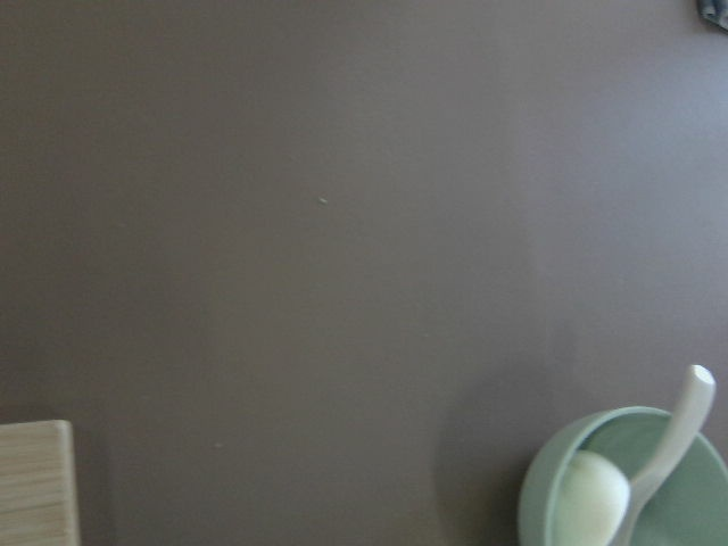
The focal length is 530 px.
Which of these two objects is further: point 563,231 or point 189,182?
point 563,231

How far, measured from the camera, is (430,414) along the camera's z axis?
303 millimetres

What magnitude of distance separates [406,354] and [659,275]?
0.683 feet

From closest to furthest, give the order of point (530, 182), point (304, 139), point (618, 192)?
point (304, 139), point (530, 182), point (618, 192)

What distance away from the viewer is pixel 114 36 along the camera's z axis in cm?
27.9

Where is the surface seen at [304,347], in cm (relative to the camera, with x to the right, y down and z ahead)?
(-3.3, 3.9, 28.5)

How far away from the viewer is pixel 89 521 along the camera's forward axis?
9.45 inches

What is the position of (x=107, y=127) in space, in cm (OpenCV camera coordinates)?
(-13.1, -7.6, 27.0)

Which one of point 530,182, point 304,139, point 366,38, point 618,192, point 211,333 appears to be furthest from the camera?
point 618,192

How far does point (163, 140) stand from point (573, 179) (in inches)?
10.54

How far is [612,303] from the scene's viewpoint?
0.362m

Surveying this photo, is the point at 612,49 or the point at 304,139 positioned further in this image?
the point at 612,49

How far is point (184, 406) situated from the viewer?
26.1 cm

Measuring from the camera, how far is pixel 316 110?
0.311 metres

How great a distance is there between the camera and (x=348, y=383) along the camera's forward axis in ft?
0.952

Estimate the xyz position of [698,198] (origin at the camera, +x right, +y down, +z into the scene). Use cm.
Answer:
(25.9, -6.0, 40.9)

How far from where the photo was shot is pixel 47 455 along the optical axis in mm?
227

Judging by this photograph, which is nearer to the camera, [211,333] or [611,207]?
[211,333]

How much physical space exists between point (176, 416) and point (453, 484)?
0.156 m

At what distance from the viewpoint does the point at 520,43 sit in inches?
14.70

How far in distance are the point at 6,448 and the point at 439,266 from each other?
23.4 centimetres

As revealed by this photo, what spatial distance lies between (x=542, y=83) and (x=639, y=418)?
0.231m

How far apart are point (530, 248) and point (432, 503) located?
0.169 m
